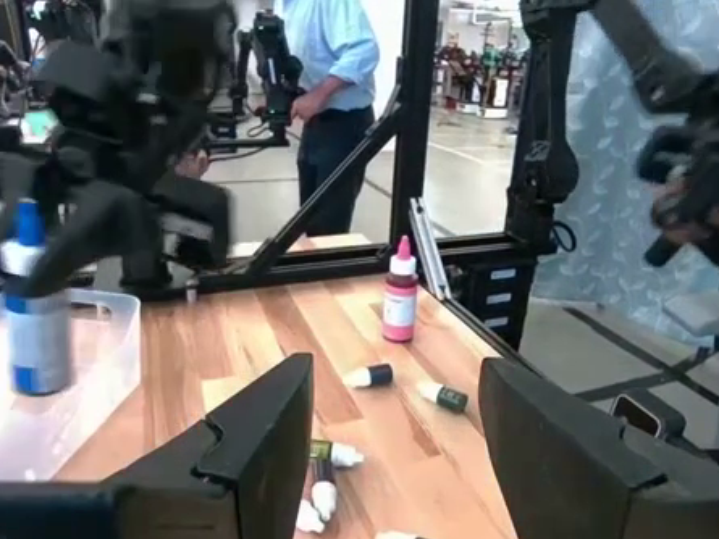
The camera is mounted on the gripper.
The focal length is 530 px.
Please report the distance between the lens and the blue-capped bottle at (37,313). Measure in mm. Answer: 297 mm
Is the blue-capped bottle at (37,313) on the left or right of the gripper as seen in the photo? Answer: Left
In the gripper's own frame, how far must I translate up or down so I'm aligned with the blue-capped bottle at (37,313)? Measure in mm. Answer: Down: 58 mm
